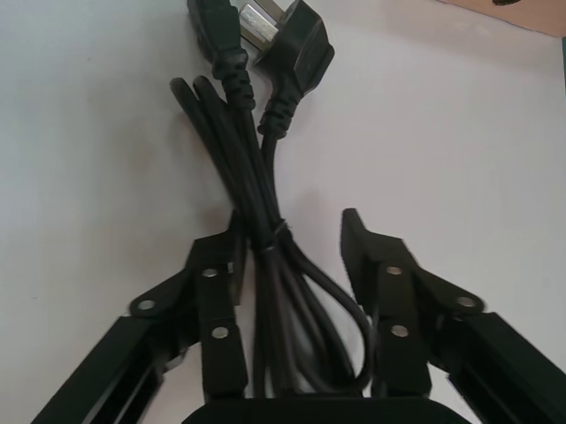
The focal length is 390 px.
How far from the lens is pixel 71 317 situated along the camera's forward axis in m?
0.131

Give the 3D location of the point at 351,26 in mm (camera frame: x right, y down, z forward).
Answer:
(35, -97, 201)

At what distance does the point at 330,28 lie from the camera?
0.637ft

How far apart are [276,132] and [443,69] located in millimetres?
134

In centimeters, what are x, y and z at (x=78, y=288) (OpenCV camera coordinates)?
(-7.2, 2.7, 13.2)

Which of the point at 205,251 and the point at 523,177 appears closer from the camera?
the point at 205,251

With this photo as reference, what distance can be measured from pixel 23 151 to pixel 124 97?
0.129 ft

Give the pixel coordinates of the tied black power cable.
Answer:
(251,177)

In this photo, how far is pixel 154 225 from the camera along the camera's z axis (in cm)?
14.7

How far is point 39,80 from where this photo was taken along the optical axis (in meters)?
0.130

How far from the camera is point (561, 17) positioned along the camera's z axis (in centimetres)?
26.9

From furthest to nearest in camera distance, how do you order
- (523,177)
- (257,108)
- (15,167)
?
(523,177) > (257,108) > (15,167)

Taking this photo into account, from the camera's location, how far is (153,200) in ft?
0.482

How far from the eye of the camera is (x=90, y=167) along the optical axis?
13.7 cm

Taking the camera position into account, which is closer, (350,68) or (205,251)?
(205,251)

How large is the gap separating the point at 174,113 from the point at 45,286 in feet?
0.259

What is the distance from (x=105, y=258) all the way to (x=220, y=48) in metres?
0.092

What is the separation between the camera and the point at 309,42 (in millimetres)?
170
